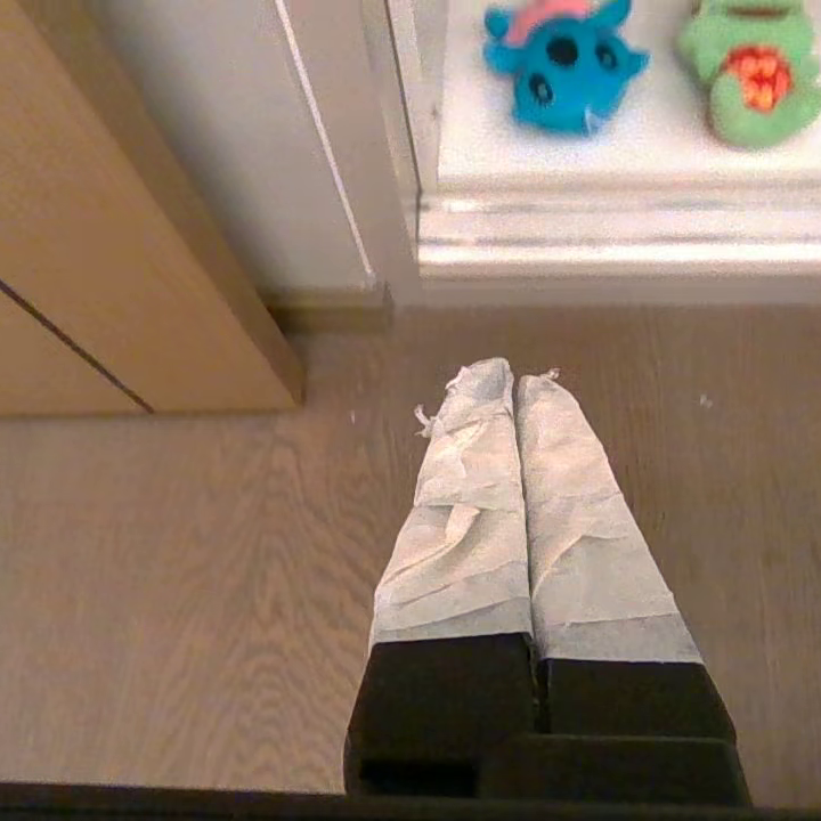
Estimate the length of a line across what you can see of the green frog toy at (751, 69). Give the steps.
Physical size ≈ 11.7 cm
Edges: (701, 80), (815, 57)
Size in pixels = sqrt((815 - 701)^2 + (80 - 57)^2) = 116 px
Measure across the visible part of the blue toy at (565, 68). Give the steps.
Physical size ≈ 15.2 cm
Edges: (503, 73), (647, 63)
Size in pixels = sqrt((647 - 503)^2 + (73 - 63)^2) = 144 px
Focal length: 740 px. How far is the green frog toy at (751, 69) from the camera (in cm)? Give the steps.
Distance from the camera = focal length * physical size / size in pixels = 740 * 11.7 / 116 = 74.6 cm
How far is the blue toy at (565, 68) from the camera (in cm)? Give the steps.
Distance from the camera = focal length * physical size / size in pixels = 740 * 15.2 / 144 = 78.1 cm
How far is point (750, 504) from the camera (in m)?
0.729
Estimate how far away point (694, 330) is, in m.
0.806
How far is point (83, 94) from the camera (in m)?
0.377
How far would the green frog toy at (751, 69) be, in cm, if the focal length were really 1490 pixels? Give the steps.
Distance from the camera = focal length * physical size / size in pixels = 1490 * 11.7 / 116 = 150.3 cm
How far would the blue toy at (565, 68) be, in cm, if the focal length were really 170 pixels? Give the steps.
Distance from the camera = focal length * physical size / size in pixels = 170 * 15.2 / 144 = 17.9 cm
